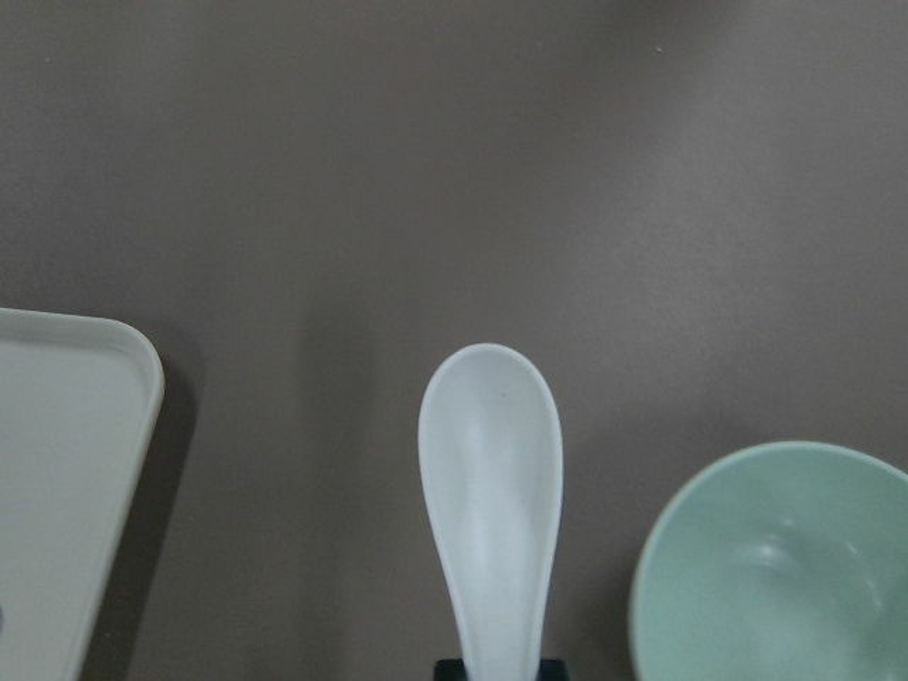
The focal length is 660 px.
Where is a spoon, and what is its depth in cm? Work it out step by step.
Pixel: (490, 429)
Edge pixels: (428, 515), (559, 510)
Size in the image = √((559 − 428)² + (515 − 510)²) = 131 px
Actual size ≈ 4.0 cm
Distance from the camera = focal length × actual size ÷ size in the image = 660 × 4.0 ÷ 131 = 20.2 cm
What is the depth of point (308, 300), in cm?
32.0
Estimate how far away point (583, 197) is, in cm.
35.1
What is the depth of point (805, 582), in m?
0.267
